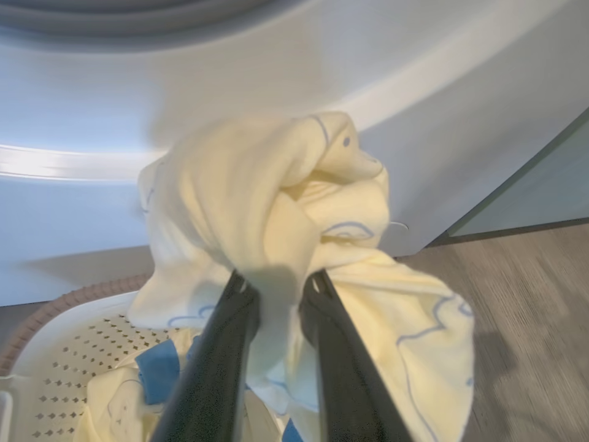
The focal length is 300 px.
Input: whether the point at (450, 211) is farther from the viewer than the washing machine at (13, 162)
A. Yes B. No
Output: A.
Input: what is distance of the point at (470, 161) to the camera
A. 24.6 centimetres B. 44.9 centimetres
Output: A.
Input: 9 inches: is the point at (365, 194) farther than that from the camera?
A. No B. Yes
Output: A.
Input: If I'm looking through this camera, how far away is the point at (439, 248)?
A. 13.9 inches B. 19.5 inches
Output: B.
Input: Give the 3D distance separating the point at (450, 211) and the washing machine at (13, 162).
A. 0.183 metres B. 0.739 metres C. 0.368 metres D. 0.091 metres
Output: C.
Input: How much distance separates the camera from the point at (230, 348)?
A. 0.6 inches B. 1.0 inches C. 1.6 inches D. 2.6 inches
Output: D.
